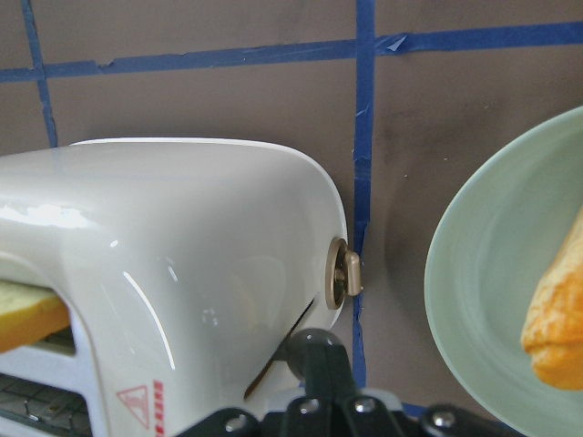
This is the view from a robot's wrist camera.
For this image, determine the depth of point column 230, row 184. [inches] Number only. 6.8
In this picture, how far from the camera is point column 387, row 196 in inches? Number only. 10.0
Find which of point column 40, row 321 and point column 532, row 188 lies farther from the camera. point column 532, row 188
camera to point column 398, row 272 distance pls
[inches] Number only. 10.5
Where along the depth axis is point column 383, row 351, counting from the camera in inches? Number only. 11.3
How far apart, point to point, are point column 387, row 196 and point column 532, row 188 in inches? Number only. 3.0
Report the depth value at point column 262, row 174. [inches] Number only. 7.6
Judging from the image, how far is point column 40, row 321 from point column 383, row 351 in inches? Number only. 8.4
